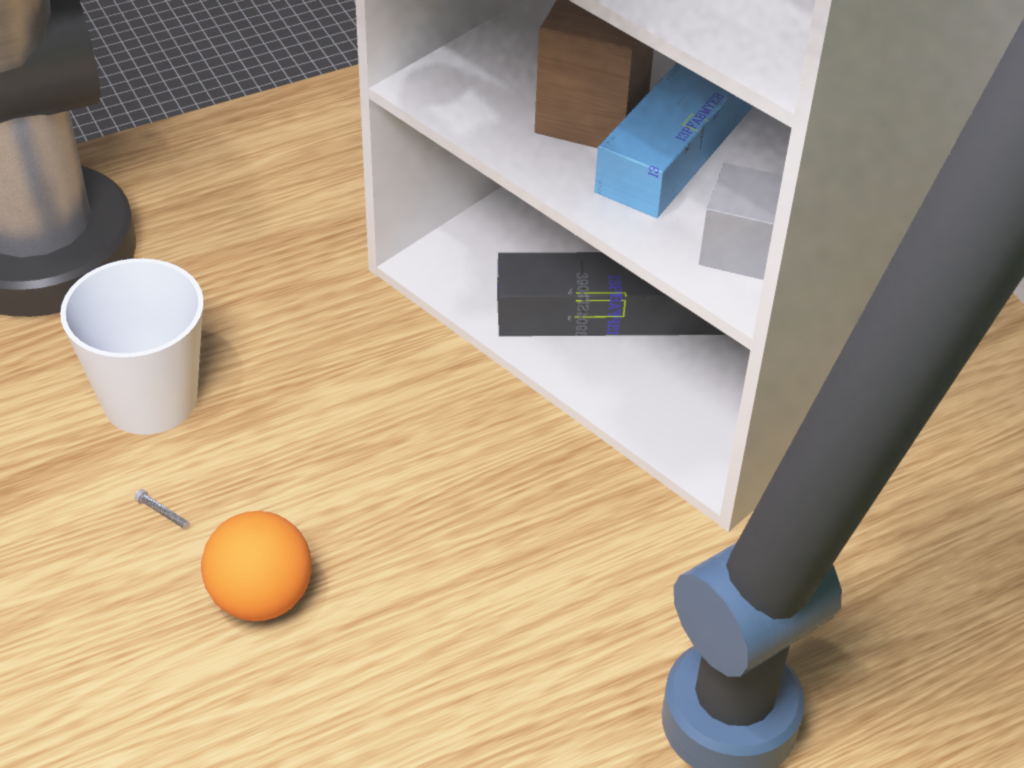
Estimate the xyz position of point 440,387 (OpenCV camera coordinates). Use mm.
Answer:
(-50, 2, 1180)

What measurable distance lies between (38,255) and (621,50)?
0.458 meters

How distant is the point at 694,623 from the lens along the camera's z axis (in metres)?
0.908

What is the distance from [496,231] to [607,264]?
0.386 feet

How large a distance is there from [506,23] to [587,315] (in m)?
0.213

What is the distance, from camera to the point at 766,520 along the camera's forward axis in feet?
2.694

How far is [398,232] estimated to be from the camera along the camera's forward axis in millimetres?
1246

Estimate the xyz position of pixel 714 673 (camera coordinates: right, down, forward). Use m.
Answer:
(0.112, 0.161, 0.936)

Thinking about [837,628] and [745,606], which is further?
[837,628]

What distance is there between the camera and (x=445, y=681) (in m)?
1.016

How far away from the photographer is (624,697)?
1011mm

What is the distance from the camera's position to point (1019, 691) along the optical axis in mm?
1022

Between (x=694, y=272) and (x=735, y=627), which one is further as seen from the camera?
(x=694, y=272)

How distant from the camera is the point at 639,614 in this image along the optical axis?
1053mm

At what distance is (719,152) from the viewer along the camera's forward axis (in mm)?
1094

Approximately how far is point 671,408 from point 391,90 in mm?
287

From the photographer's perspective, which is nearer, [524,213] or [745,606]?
[745,606]
